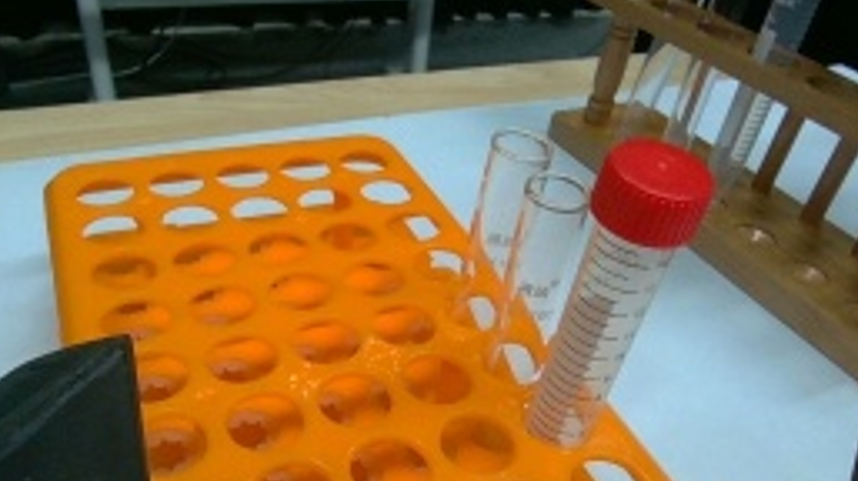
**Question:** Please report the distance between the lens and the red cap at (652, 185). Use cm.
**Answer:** roughly 12.8cm

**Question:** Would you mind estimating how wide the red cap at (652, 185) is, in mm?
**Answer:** roughly 20mm

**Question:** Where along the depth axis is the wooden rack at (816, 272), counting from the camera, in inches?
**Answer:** roughly 12.4in

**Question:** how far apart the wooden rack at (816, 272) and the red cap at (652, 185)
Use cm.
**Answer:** roughly 22.6cm

